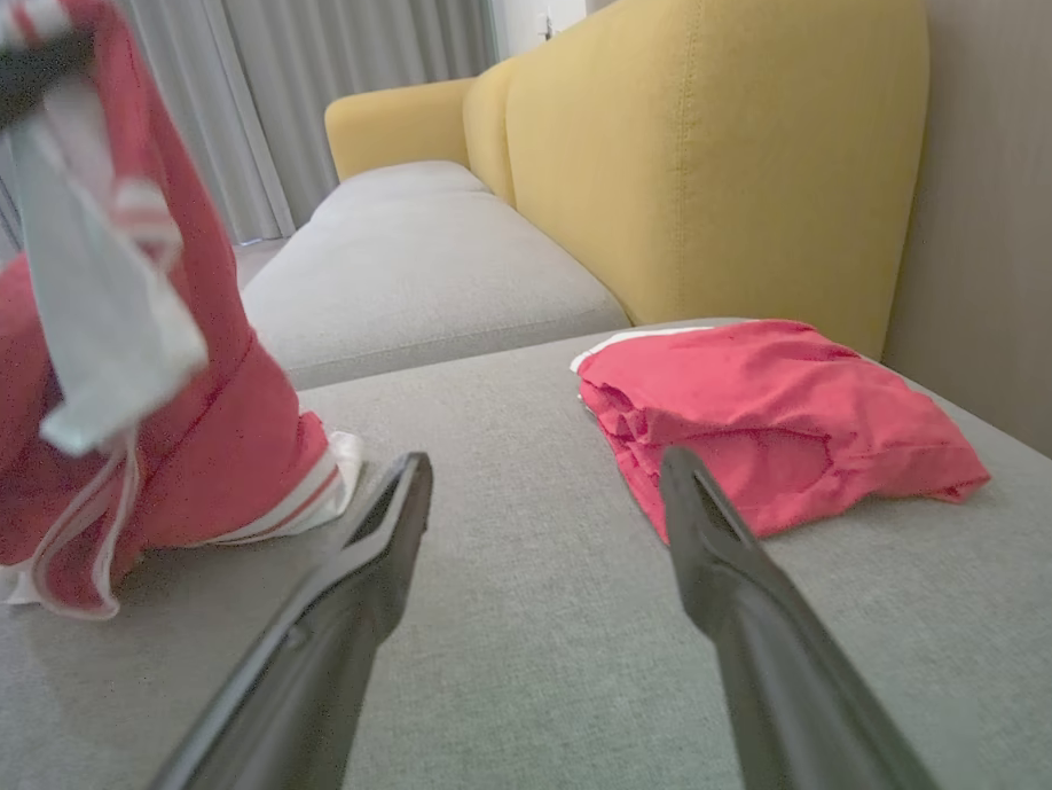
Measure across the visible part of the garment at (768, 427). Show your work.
Real span ≈ 16.9 cm
Opposite edges: (608, 442), (942, 412)
Span in the image = √((942 − 608)² + (442 − 412)²) = 335 px
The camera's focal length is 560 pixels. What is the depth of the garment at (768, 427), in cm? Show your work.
Distance = focal length × real span / span in the image = 560 × 16.9 / 335 = 28.3 cm
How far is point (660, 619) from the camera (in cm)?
22.5
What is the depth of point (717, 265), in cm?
62.9
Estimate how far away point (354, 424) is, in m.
0.382
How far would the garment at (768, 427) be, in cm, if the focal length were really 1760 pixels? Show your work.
Distance = focal length × real span / span in the image = 1760 × 16.9 / 335 = 88.8 cm
